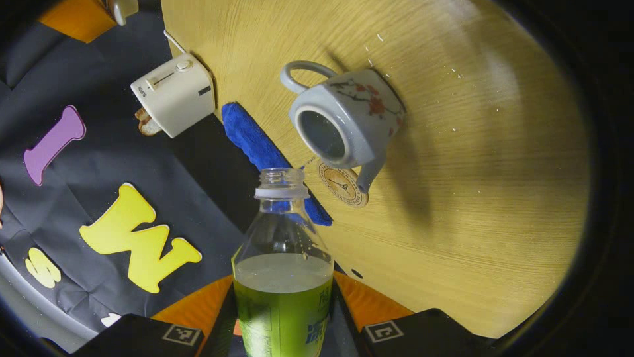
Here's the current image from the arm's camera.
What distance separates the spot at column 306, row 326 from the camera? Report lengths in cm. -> 8.7 cm
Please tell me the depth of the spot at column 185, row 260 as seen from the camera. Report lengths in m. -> 0.484 m
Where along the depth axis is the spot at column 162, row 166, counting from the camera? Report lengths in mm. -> 454 mm
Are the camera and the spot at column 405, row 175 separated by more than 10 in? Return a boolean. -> false
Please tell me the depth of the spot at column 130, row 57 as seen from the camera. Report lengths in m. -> 0.315 m
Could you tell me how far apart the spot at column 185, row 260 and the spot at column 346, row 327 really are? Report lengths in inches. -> 23.7 in
